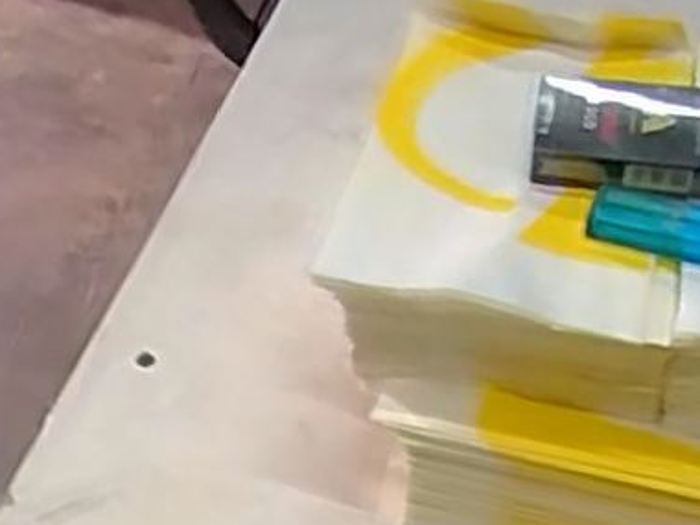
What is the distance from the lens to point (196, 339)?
534 mm

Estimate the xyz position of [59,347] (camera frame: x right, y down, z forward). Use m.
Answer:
(-0.373, 0.109, 1.531)

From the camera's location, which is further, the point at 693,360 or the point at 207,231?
the point at 207,231

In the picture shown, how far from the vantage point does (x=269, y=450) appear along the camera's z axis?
18.89 inches

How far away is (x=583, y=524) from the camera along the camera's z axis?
43.4 cm

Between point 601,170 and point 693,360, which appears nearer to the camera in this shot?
point 693,360

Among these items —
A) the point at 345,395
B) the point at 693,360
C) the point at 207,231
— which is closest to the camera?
the point at 693,360

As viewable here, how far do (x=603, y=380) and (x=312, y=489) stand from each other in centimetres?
11.8

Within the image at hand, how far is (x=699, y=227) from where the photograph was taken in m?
0.450

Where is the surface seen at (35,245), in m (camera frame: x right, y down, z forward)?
(-0.455, -0.024, 1.726)

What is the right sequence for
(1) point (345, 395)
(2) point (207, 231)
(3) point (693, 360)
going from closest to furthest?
(3) point (693, 360) < (1) point (345, 395) < (2) point (207, 231)

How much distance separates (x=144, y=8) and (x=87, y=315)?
1.055m

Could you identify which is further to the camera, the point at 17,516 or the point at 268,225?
the point at 268,225

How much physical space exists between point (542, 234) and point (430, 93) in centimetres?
10.4

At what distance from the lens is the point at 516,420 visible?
0.460 metres

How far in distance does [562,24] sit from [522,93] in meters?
0.045

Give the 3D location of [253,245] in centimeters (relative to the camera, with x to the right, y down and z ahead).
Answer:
(-4.9, -0.8, 60.7)

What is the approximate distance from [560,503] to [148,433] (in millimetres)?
164

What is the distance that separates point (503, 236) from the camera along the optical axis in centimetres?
45.2

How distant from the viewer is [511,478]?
1.415 feet

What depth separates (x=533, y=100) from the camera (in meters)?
0.507

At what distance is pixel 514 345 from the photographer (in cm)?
43.7

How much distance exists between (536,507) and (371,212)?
0.439 feet
